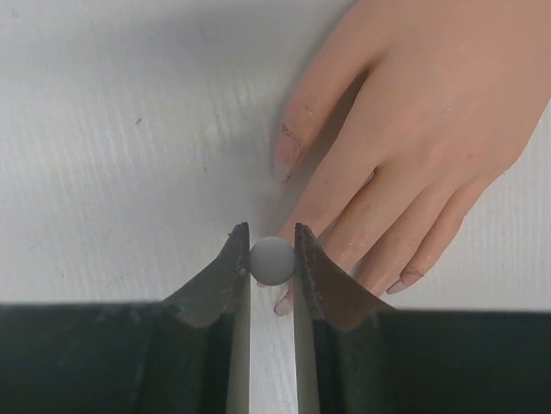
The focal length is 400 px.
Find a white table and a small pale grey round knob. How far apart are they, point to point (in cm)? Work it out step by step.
White table: at (75, 91), depth: about 17.2 cm
Small pale grey round knob: at (273, 260), depth: about 12.9 cm
Offset across the image: about 11.0 cm
Depth offset = 17.2 - 12.9 = 4.3 cm
Straight-line distance = sqrt(offset across the image^2 + depth offset^2) = sqrt(11.0^2 + 4.3^2) = 11.8 cm
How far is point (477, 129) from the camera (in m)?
0.140
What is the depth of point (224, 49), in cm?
16.8
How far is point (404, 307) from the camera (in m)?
0.193
